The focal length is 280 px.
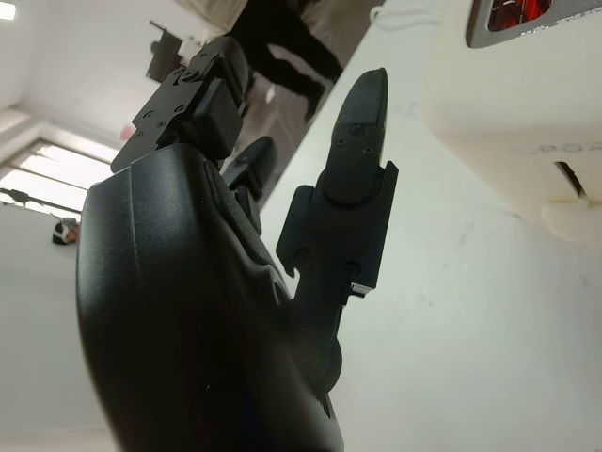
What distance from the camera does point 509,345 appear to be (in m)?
0.225

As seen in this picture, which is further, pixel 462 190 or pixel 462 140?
pixel 462 190

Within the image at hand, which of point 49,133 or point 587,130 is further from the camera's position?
point 49,133

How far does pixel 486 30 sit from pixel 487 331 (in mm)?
227

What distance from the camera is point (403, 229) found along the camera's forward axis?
1.069 feet

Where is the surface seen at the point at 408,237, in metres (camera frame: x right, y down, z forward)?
(0.131, 0.022, 0.318)

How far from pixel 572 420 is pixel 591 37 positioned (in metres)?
0.238

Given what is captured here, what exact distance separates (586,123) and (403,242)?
23.0cm

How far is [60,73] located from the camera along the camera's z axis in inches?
115.33

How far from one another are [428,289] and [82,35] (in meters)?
3.841

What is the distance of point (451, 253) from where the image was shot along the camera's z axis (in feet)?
0.916

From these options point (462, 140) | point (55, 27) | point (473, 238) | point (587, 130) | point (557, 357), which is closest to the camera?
point (587, 130)

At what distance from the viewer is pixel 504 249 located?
0.809 ft

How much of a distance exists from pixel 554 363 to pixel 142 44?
3750 mm

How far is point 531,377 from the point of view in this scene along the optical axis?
20.8 cm

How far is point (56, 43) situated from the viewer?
2.745 metres

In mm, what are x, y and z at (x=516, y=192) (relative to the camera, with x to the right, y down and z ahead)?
(132, -15, 165)

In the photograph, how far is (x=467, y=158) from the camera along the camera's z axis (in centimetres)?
15.3

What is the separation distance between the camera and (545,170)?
13.4 centimetres

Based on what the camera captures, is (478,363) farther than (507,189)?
Yes

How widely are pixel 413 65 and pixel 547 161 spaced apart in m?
0.336

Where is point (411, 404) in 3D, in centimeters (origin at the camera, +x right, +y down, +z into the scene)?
(11.2, 17.6, 26.4)

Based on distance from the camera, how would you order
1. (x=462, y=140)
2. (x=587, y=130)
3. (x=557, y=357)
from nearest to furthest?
1. (x=587, y=130)
2. (x=462, y=140)
3. (x=557, y=357)
